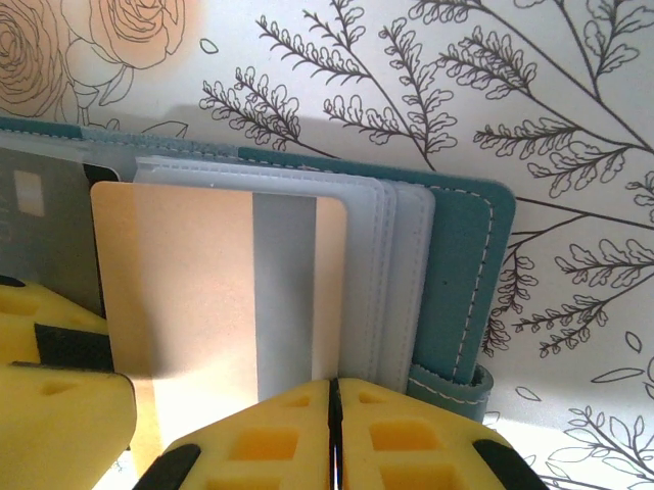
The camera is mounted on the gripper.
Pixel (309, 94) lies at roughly 8 centimetres from the camera.
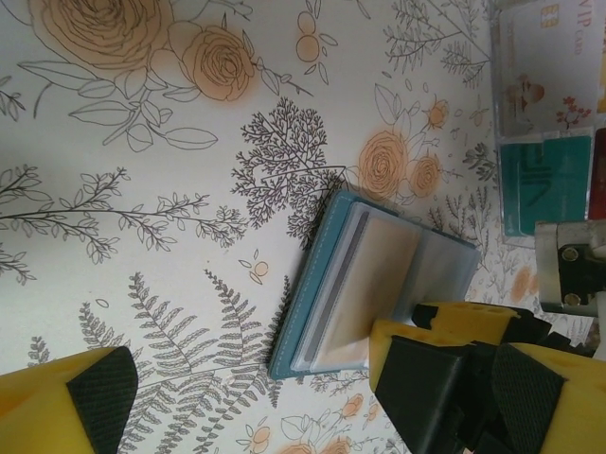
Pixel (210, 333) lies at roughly 17 centimetres from the camera.
